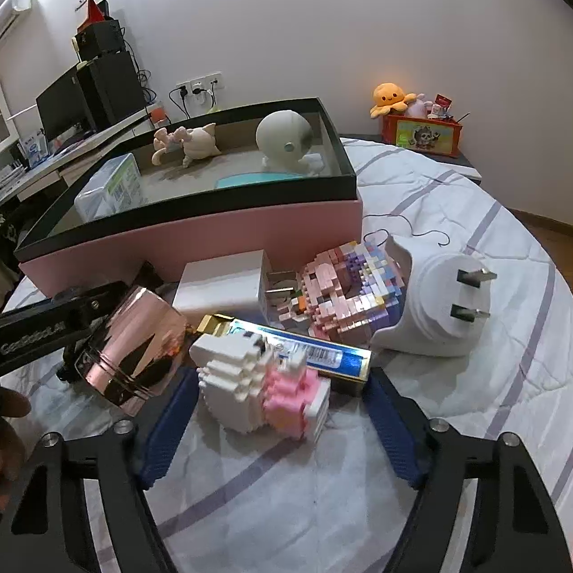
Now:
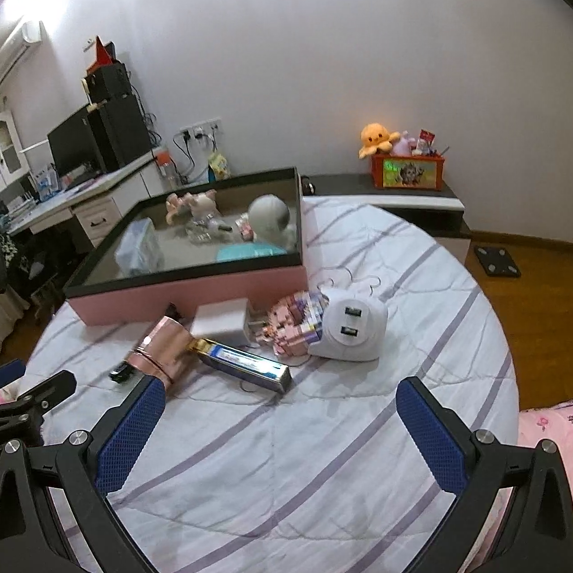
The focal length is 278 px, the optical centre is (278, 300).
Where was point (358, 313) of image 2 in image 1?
[477, 281]
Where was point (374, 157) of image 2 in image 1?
[386, 117]
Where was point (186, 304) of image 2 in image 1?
[169, 262]
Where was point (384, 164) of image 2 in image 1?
[398, 125]
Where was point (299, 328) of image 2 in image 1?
[357, 302]
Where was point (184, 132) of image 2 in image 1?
[181, 88]
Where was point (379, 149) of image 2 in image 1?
[393, 109]
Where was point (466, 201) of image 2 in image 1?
[480, 173]
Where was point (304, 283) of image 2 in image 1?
[356, 230]
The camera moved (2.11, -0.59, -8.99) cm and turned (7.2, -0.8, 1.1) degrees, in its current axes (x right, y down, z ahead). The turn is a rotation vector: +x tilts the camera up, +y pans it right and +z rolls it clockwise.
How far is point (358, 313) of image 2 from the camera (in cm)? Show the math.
Same point in image 1: (477, 281)
Lens distortion: too large to triangulate
Depth ~ 16.9 cm
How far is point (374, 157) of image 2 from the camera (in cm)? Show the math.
Same point in image 1: (386, 117)
Lens distortion: too large to triangulate
Depth ~ 103.1 cm
